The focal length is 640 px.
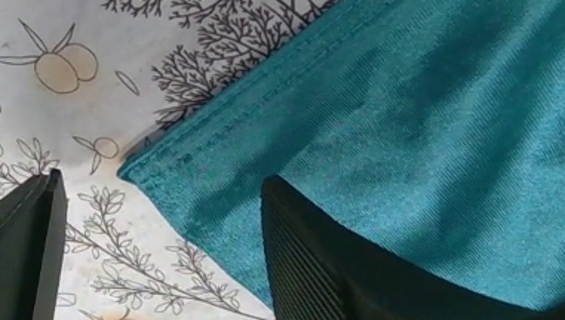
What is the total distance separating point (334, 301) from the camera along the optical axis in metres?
0.09

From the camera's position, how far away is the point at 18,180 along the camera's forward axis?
0.15 m

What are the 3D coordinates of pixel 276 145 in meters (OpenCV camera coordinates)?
(-0.002, -0.004, 0.151)

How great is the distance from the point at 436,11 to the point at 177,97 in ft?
0.19

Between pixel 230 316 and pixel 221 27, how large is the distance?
9.2cm

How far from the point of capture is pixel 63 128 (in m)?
0.14

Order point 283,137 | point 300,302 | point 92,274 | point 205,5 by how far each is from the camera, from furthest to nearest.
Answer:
point 92,274
point 283,137
point 205,5
point 300,302

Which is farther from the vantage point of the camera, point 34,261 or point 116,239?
point 116,239

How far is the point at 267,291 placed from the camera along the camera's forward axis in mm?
180

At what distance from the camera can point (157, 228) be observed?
0.17 m

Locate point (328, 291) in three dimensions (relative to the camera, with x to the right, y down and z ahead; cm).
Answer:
(0.6, 1.7, 8.8)

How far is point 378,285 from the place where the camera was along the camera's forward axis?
8.6 centimetres

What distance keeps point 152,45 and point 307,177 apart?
5.0 centimetres

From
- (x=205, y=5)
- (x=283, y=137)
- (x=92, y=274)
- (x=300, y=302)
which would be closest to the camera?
(x=300, y=302)

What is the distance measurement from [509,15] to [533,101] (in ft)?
0.07

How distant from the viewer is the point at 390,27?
5.27 inches

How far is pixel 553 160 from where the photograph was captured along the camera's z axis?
0.516 ft

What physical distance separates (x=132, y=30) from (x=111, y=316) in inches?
3.75

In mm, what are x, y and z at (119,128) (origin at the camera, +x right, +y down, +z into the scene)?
(-38, -7, 146)

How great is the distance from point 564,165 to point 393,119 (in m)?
0.04

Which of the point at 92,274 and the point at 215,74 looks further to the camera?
the point at 92,274

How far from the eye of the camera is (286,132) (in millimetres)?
149

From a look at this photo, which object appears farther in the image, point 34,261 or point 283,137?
point 283,137
